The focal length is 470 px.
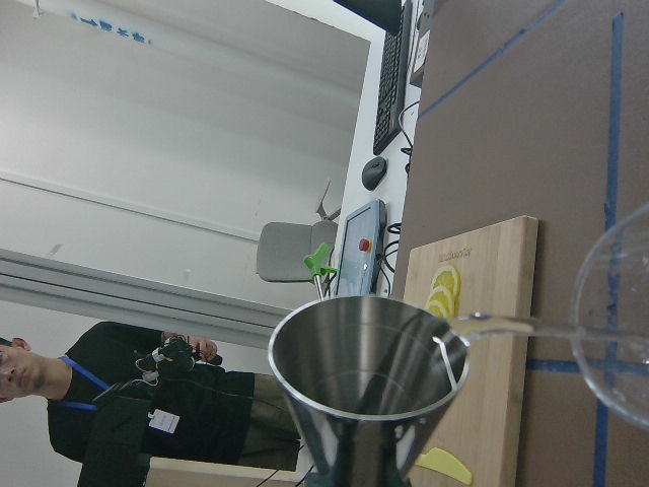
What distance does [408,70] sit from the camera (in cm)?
121.1

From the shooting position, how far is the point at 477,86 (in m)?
0.65

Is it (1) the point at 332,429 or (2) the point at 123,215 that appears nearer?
(1) the point at 332,429

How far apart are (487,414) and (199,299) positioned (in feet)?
1.26

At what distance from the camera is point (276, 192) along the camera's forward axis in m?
2.74

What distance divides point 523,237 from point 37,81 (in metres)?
2.75

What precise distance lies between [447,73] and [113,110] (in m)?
2.28

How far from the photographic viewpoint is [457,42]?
28.97 inches

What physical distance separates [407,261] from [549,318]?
12.29 inches

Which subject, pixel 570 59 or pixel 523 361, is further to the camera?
pixel 570 59

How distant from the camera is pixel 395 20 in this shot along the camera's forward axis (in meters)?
0.93

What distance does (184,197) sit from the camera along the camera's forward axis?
101.24 inches

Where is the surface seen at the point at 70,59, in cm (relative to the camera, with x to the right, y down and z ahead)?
(-135.7, -99.7, 250.7)

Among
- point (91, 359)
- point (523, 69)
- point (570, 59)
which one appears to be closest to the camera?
point (570, 59)

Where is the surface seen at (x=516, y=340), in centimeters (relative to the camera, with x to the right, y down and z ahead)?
(17.8, 8.8, 43.8)

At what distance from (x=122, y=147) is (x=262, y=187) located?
770mm

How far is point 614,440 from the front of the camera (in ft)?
1.11

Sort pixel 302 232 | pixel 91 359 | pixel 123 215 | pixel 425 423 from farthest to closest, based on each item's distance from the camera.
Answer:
pixel 123 215, pixel 302 232, pixel 91 359, pixel 425 423

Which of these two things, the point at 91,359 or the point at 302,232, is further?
the point at 302,232

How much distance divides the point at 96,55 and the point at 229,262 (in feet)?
4.36

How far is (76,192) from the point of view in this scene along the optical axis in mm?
2404

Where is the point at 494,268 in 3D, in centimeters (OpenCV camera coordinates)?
(17.5, 2.3, 48.8)

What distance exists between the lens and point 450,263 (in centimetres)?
56.8
